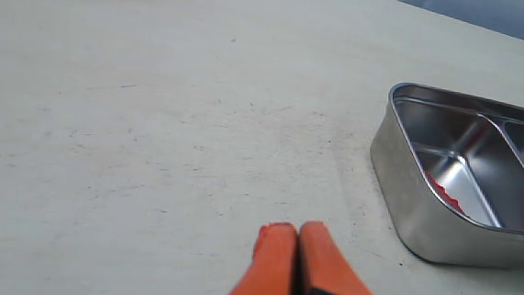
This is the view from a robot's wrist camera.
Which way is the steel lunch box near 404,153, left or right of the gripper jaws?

Right, I think.

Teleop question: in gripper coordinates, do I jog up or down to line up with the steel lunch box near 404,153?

Move down.

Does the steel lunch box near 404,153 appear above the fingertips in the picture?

Yes.

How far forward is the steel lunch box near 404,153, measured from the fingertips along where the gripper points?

193 millimetres from the fingertips.

